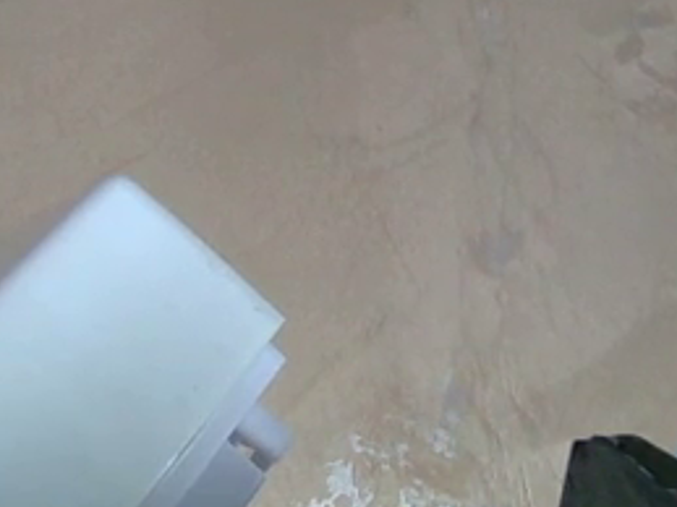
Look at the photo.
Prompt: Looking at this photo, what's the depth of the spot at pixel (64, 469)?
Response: Roughly 3.7 inches.

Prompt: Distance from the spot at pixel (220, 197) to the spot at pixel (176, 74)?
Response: Roughly 1.8 inches.

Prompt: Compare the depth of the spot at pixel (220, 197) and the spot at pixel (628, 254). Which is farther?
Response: The spot at pixel (628, 254).

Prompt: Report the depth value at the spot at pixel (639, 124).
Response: Roughly 16.4 inches.

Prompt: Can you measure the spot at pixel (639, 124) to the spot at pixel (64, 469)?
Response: Roughly 14.2 inches.

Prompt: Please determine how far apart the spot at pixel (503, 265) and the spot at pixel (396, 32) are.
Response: Roughly 3.7 inches.

